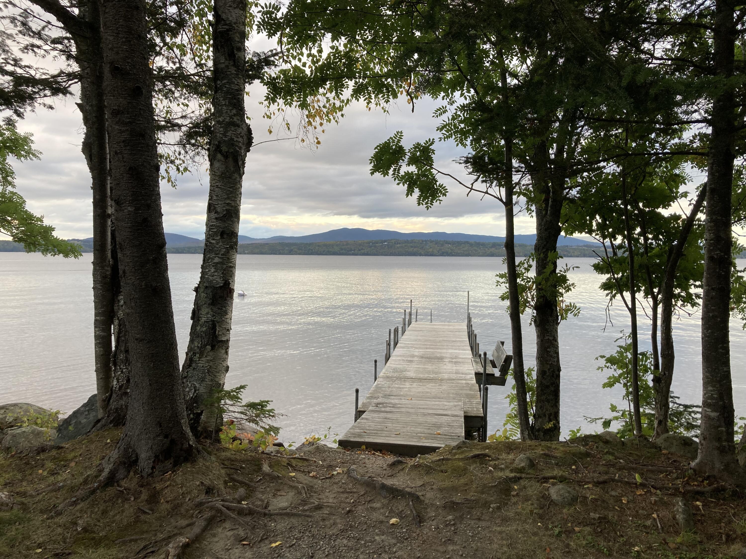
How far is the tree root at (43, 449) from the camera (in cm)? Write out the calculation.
Edge pixels: (16, 453), (63, 445)
Physical span ≈ 41.4 cm
Apparent span = sqrt((63 - 16)^2 + (453 - 445)^2) = 48 px
Focal length ≈ 600 px
Distance = focal length * physical span / apparent span = 600 * 41.4 / 48 = 517.5 cm
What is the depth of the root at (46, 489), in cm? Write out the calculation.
Edge pixels: (30, 495), (64, 483)
Physical span ≈ 26.2 cm
Apparent span = sqrt((64 - 30)^2 + (495 - 483)^2) = 36 px
Distance = focal length * physical span / apparent span = 600 * 26.2 / 36 = 436.7 cm
